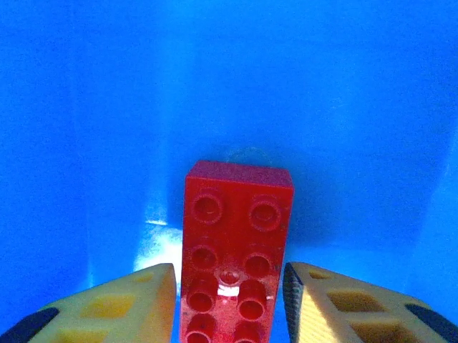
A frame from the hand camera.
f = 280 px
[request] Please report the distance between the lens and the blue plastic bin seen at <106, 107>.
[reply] around 9.6 cm
